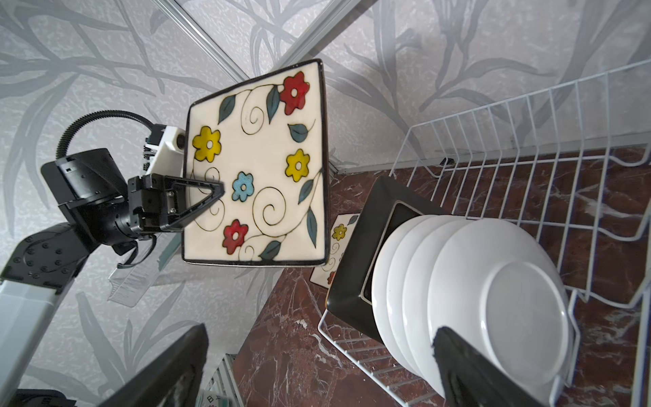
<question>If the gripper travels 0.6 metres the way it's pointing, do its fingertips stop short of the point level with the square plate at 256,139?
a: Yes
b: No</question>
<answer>b</answer>
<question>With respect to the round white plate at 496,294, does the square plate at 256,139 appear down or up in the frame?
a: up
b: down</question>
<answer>a</answer>
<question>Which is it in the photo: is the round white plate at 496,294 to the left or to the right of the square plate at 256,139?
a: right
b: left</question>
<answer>a</answer>
